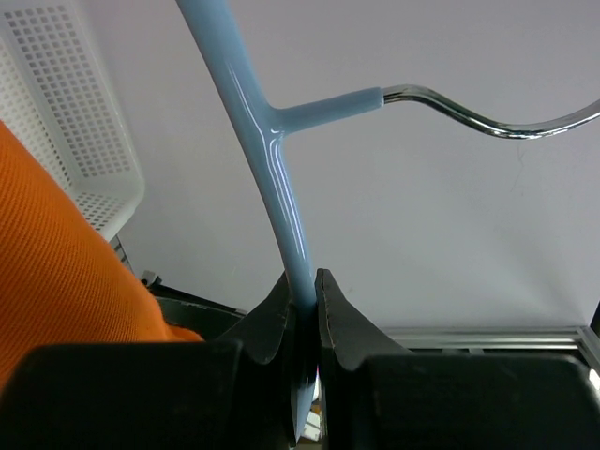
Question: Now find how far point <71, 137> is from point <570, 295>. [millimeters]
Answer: 919 mm.

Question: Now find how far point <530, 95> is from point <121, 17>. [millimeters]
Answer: 591 mm.

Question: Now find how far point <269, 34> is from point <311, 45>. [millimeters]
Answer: 61 mm.

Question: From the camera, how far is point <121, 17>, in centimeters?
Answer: 51.8 cm.

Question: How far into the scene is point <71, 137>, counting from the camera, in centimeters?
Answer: 58.3 cm.

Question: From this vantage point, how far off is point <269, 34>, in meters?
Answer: 0.509 m.

